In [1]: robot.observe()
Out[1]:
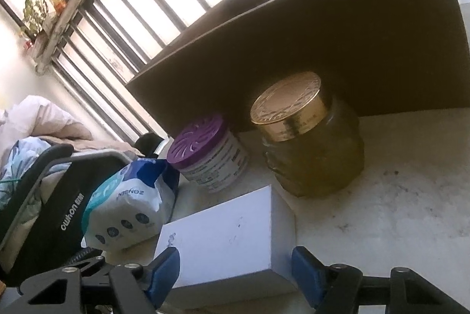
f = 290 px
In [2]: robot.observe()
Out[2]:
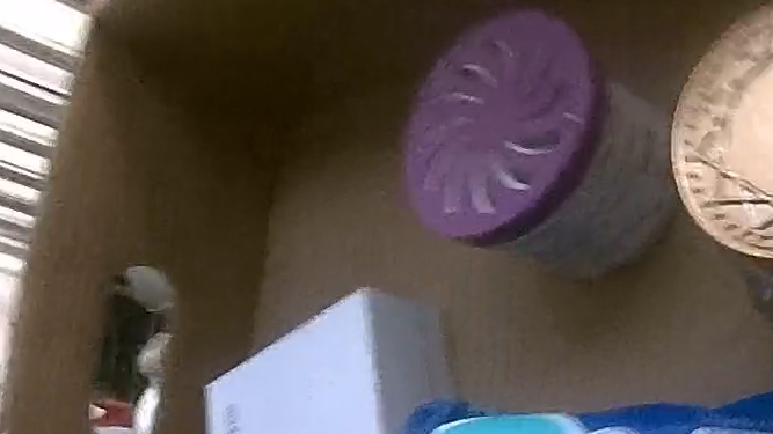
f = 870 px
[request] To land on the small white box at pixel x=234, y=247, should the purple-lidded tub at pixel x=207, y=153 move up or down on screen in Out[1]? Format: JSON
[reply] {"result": "down"}
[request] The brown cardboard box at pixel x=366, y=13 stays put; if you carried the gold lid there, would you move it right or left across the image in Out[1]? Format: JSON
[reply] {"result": "right"}
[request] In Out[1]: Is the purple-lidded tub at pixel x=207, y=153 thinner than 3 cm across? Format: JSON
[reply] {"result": false}
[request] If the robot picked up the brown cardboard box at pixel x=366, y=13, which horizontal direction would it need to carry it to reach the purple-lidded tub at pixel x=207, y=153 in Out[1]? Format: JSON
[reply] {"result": "left"}
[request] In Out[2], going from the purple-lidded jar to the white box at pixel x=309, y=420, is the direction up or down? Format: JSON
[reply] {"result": "down"}
